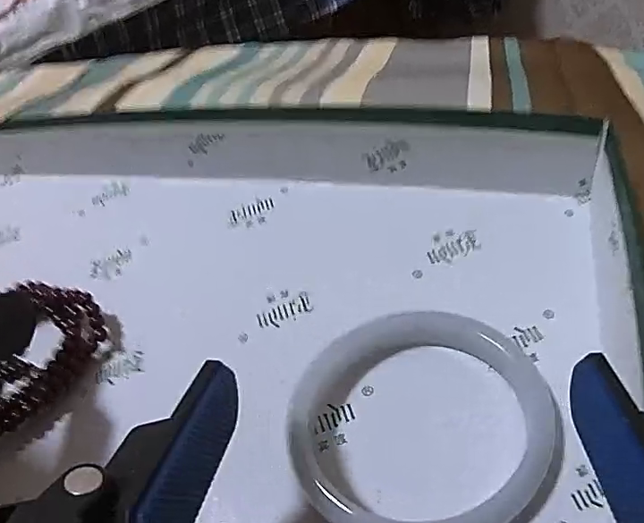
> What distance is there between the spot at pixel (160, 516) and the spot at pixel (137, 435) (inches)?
0.7 in
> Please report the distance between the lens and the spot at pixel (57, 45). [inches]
20.1 in
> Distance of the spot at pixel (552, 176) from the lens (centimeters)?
17.8 cm
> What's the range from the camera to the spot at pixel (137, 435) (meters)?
0.091 m
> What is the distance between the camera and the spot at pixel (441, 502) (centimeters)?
12.8 cm
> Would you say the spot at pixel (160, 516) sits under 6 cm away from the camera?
no
